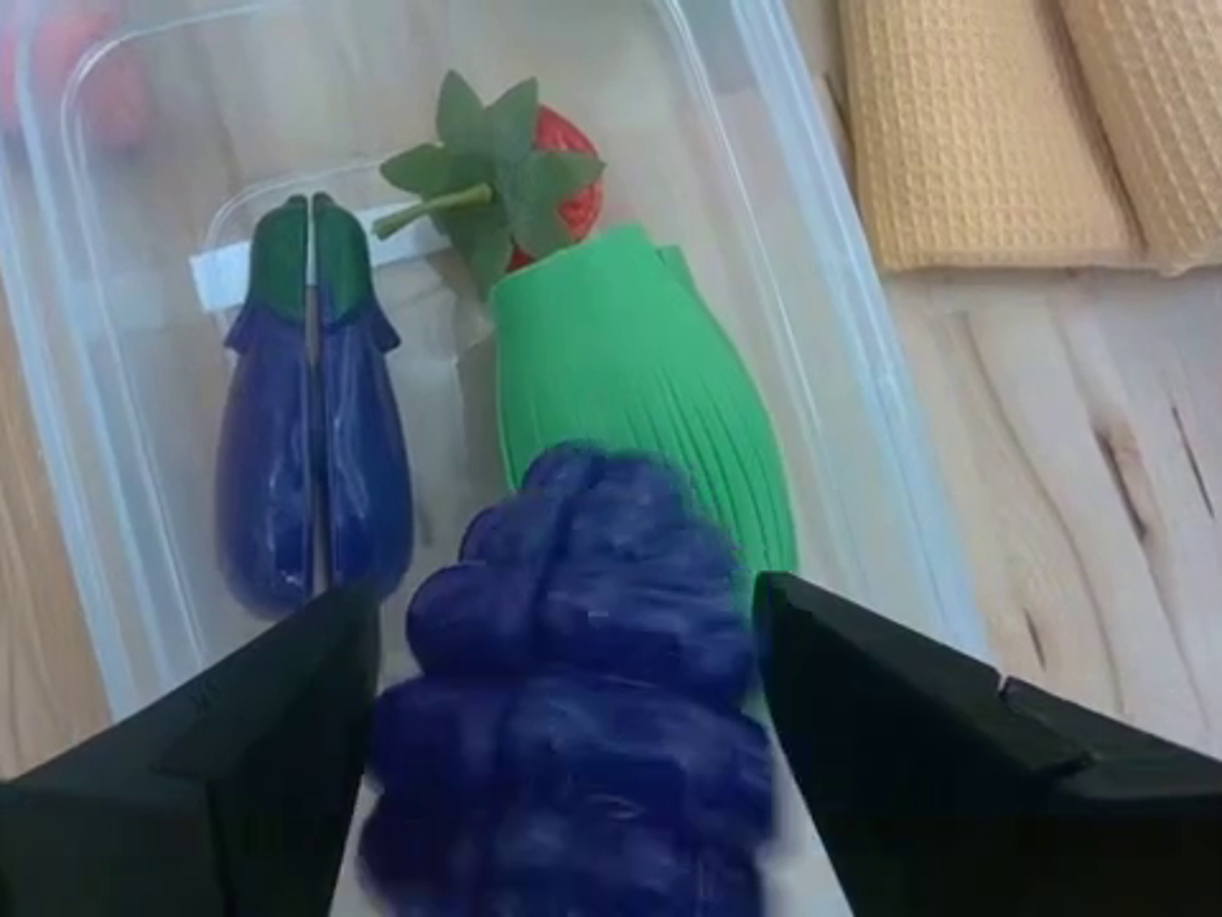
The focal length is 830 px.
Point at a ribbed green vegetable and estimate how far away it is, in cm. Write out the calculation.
Pixel: (625, 378)
Edges: (503, 439), (755, 388)
Span in pixels = √((755 − 503)² + (439 − 388)²) = 257 px
Real span ≈ 4.2 cm
Distance from the camera = focal length × real span ÷ span in pixels = 830 × 4.2 ÷ 257 = 13.6 cm
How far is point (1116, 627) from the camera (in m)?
0.190
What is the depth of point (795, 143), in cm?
13.1
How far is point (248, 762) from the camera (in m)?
0.064
